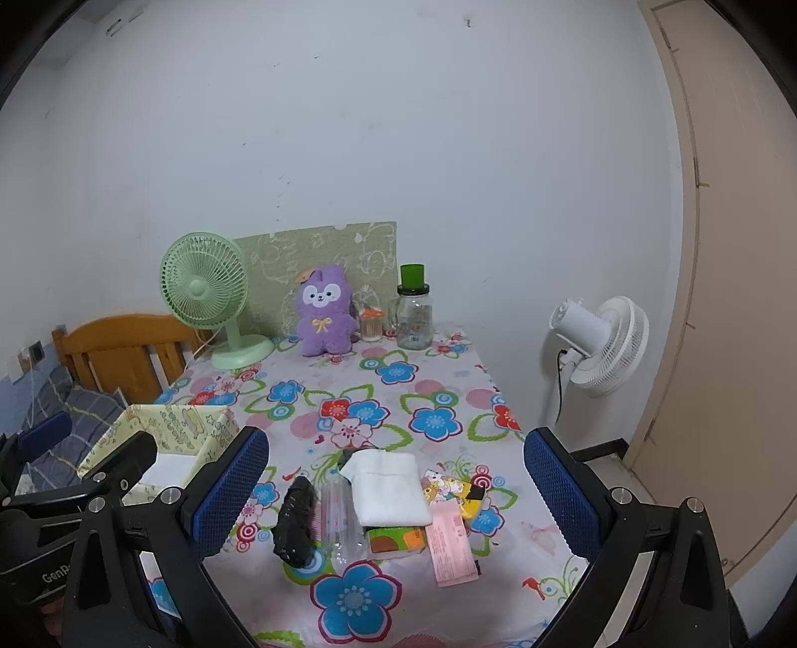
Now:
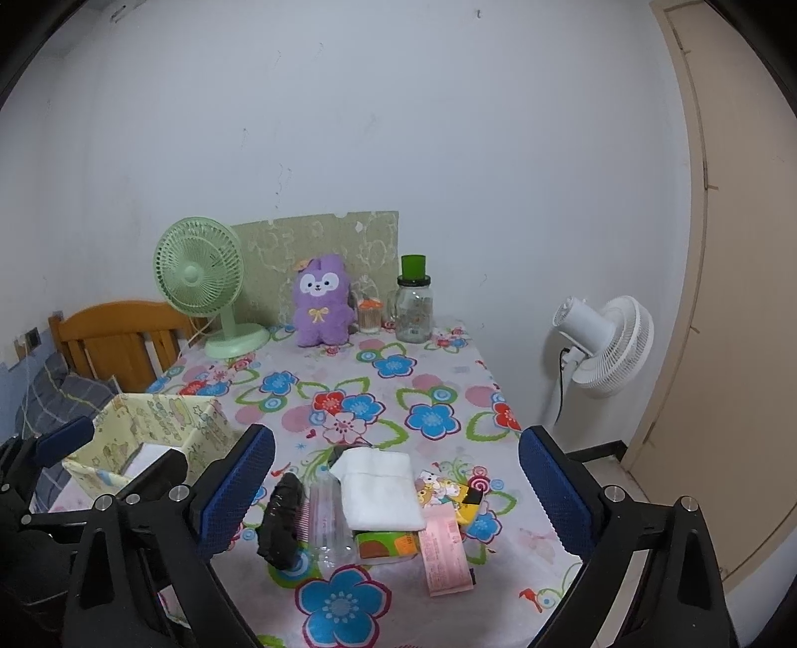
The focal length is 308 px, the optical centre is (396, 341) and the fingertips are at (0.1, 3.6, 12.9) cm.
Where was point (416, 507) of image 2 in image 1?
[422, 503]
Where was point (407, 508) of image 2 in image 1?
[414, 504]
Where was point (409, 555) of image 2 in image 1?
[417, 549]
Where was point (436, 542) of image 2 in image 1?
[442, 535]
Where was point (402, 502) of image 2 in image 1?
[409, 499]
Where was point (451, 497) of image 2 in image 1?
[455, 494]
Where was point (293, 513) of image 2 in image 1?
[306, 514]
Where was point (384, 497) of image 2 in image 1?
[392, 494]
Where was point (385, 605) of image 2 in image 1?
[396, 597]
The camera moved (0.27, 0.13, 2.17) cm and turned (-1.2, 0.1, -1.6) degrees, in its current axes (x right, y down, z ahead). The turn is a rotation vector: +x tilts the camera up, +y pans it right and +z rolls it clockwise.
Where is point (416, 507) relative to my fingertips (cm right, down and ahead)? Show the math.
In image 1: (422, 503)
Lens distortion: significant, but it mostly cancels in the depth
Without the rotation = (422, 503) rotated by (1.2, -0.1, 1.6) degrees = (417, 495)
Parallax in y = 495 − 507 = -12 px
Pixels from centre = 495 − 341 = 154 px
Depth = (focal length × move down − pixels from centre × move ahead) ÷ parallax = (308 × 0.13 − 154 × 2.17) ÷ (-12) = (40.04 − 334.18) ÷ (-12) = -294.14 ÷ (-12) = 24.5 cm
Right of the camera ≈ 1.8 cm
Down from the camera ≈ 14.7 cm
Offset = (right, down, depth) − fingertips = (1.8, 14.7, 24.5) − (0.1, 3.6, 12.9) = (1.7, 11.1, 11.6) cm
Between the fingers? no
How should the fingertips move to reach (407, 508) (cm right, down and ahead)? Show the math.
In image 1: (414, 504)
Lens distortion: significant, but it mostly cancels in the depth
Without the rotation = (414, 504) rotated by (1.2, -0.1, 1.6) degrees = (409, 496)
Parallax in y = 496 − 508 = -12 px
Pixels from centre = 496 − 341 = 155 px
Depth = (focal length × move down − pixels from centre × move ahead) ÷ parallax = (308 × 0.13 − 155 × 2.17) ÷ (-12) = (40.04 − 336.35) ÷ (-12) = -296.31 ÷ (-12) = 24.7 cm
Right of the camera ≈ 1.0 cm
Down from the camera ≈ 14.9 cm
Offset = (right, down, depth) − fingertips = (1.0, 14.9, 24.7) − (0.1, 3.6, 12.9) = (0.9, 11.3, 11.8) cm
Between the fingers? no
